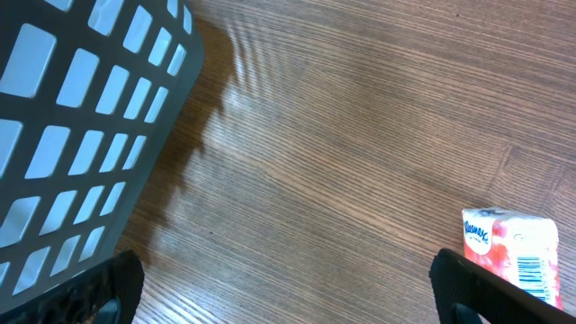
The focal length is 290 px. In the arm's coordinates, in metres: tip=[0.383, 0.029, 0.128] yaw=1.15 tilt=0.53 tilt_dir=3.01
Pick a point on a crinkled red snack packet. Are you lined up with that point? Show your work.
Crinkled red snack packet: pixel (510, 238)
Where the gripper would land: (316, 214)
Error right in the picture ≈ 0.112 m
Error up in the picture ≈ -0.003 m
Picture right, in the arm's axes = (cos(yaw), sin(yaw)) = (cos(1.15), sin(1.15)) = (0.408, 0.913)
Picture up, in the arm's axes = (-sin(yaw), cos(yaw)) = (-0.913, 0.408)
Move = error right × picture right + error up × picture up = 0.112 × (0.408, 0.913) + (-0.003) × (-0.913, 0.408) = (0.048, 0.101) m
Goal = tip + move = (0.383, 0.029) + (0.048, 0.101) = (0.431, 0.130) m
Distance to move = √(0.048² + 0.101²) = 0.112 m
Lined up (within 0.02 m)? 0.112 ≥ 0.02, so no
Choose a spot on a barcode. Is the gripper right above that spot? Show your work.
Barcode: pixel (531, 265)
Where the gripper would land: (316, 214)
Error right in the picture ≈ 0.122 m
Error up in the picture ≈ -0.018 m
Picture right, in the arm's axes = (cos(yaw), sin(yaw)) = (cos(1.15), sin(1.15)) = (0.408, 0.913)
Picture up, in the arm's axes = (-sin(yaw), cos(yaw)) = (-0.913, 0.408)
Move = error right × picture right + error up × picture up = 0.122 × (0.408, 0.913) + (-0.018) × (-0.913, 0.408) = (0.066, 0.104) m
Goal = tip + move = (0.383, 0.029) + (0.066, 0.104) = (0.449, 0.133) m
Distance to move = √(0.066² + 0.104²) = 0.123 m
Lined up (within 0.02 m)? 0.123 ≥ 0.02, so no
